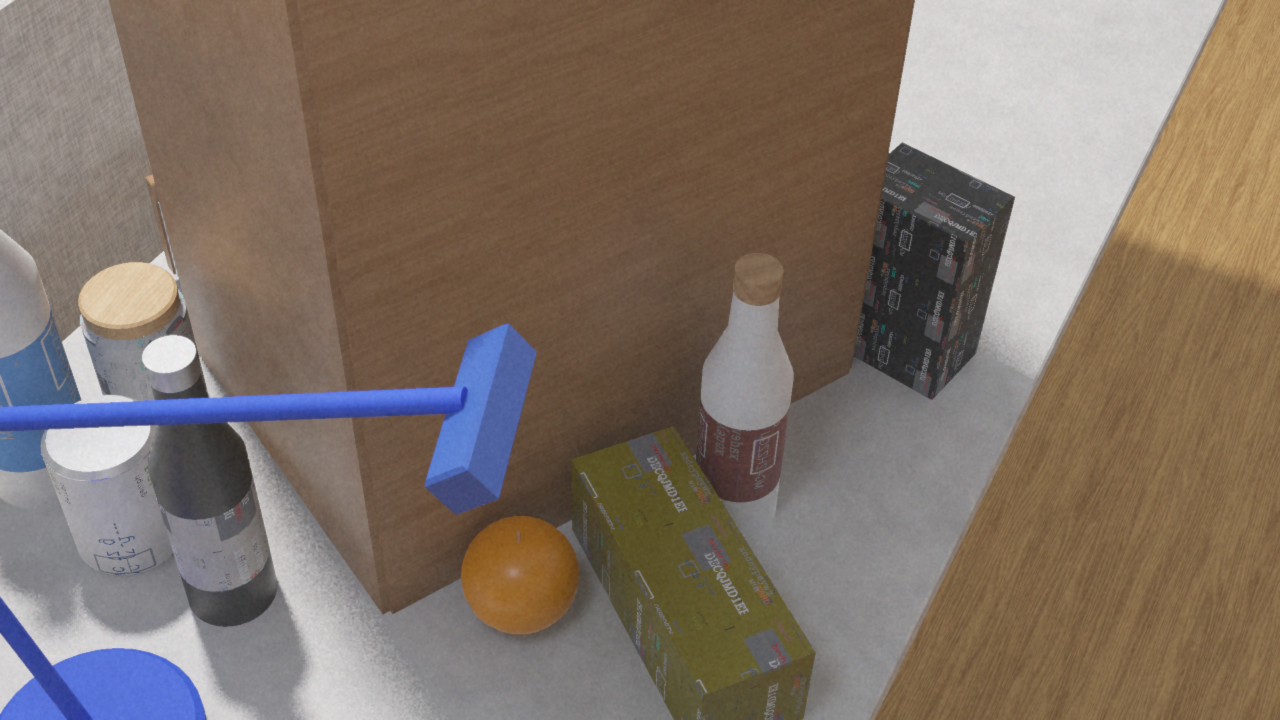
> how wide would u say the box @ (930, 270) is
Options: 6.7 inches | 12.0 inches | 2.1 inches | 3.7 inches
3.7 inches
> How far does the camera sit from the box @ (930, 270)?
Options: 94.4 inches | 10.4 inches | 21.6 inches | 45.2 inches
45.2 inches
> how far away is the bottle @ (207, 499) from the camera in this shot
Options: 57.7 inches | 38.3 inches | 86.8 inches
38.3 inches
